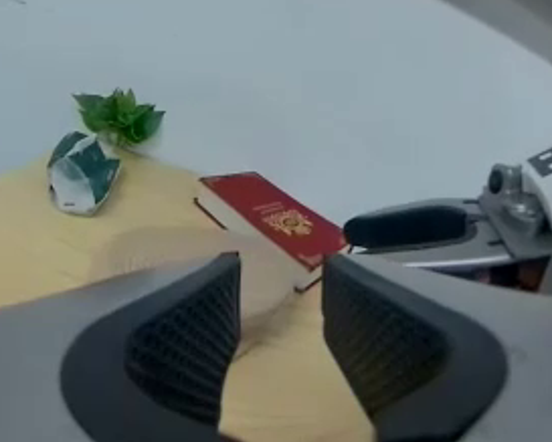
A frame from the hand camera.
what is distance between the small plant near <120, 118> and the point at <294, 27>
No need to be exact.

~439 mm

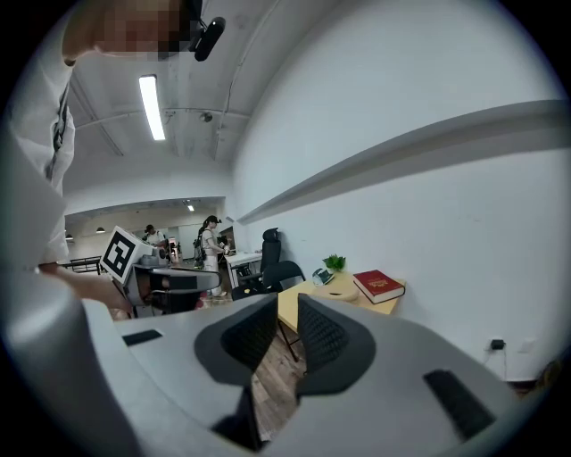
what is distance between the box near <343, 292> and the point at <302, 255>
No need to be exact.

~857 mm

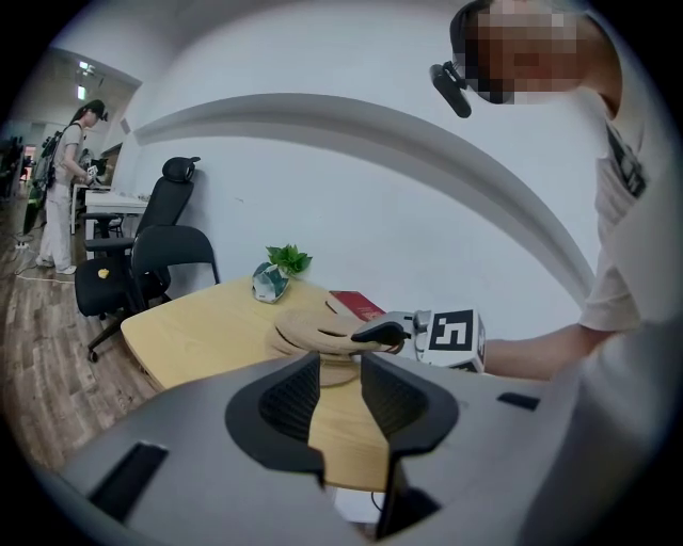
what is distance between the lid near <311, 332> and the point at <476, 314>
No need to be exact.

~256 mm

